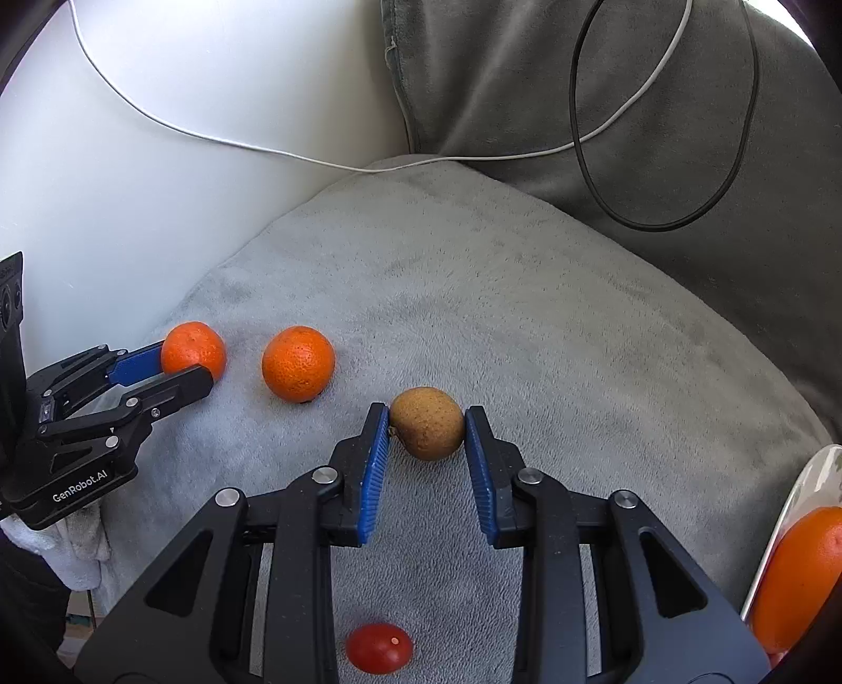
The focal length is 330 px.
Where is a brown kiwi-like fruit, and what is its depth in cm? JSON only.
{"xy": [428, 430], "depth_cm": 11.1}
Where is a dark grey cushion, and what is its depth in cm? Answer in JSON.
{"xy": [605, 106], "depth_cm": 13.7}
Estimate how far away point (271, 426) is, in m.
0.144
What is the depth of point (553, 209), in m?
0.202
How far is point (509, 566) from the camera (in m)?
0.100
